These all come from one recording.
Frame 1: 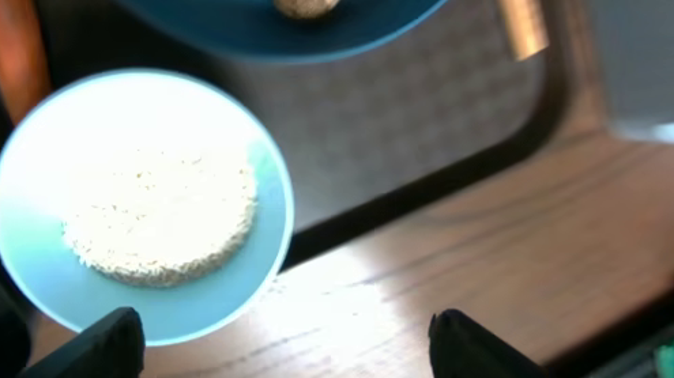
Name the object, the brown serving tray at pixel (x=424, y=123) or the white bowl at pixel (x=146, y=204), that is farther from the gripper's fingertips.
the brown serving tray
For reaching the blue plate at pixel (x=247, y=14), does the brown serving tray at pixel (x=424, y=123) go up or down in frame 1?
up
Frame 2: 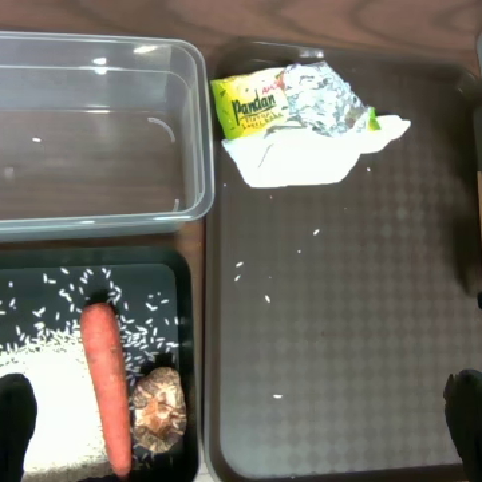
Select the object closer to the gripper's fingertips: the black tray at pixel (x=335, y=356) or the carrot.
the carrot
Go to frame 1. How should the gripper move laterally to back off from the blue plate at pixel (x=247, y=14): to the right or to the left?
right
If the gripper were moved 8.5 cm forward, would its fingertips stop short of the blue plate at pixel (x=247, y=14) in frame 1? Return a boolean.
true
